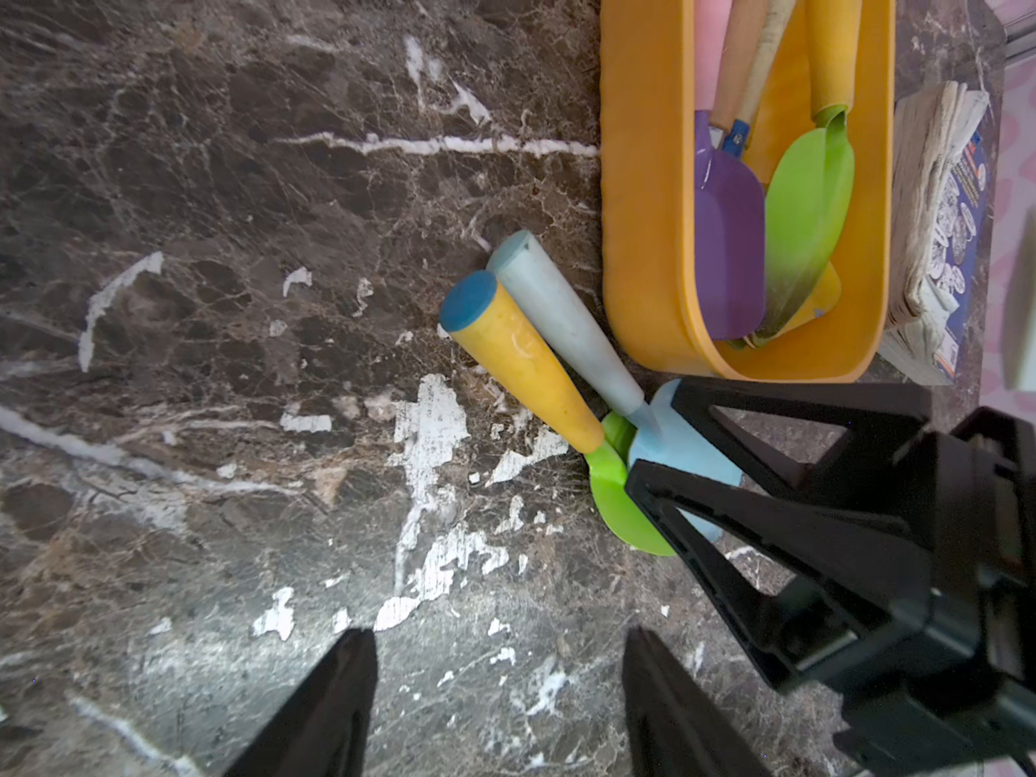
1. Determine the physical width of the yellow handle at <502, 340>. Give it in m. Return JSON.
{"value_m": 0.023}
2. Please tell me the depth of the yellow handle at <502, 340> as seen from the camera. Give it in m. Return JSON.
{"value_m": 0.159}
